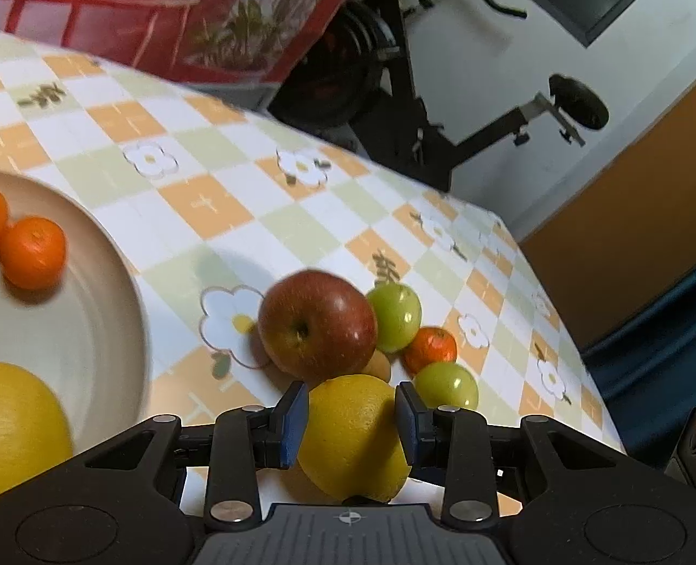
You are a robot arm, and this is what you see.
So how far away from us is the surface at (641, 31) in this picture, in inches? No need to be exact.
36
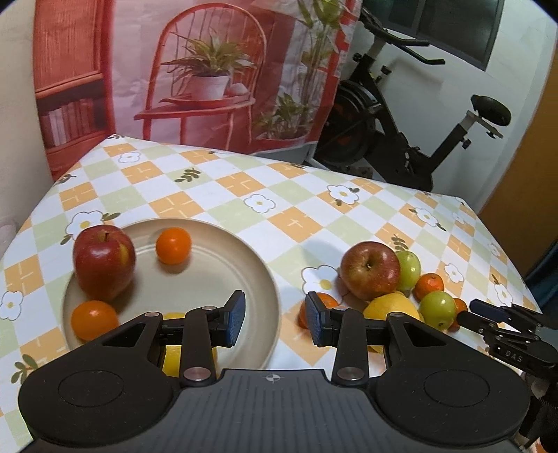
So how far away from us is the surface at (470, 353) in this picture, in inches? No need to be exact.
2
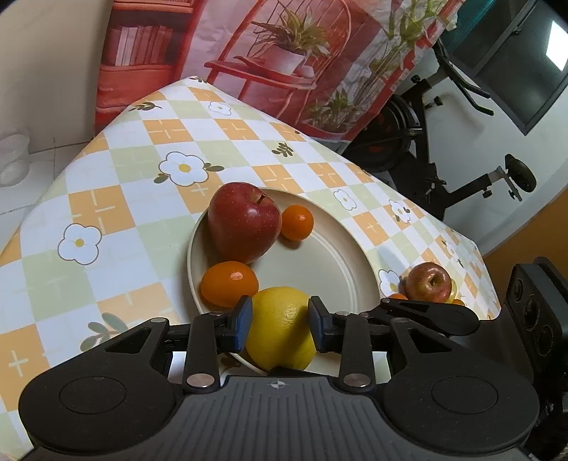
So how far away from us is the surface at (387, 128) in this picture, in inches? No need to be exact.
50
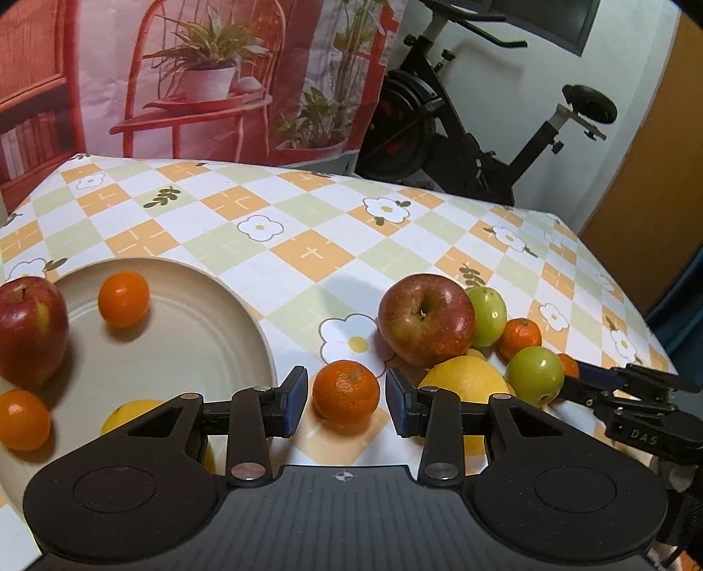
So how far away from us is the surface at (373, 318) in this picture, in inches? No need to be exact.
10
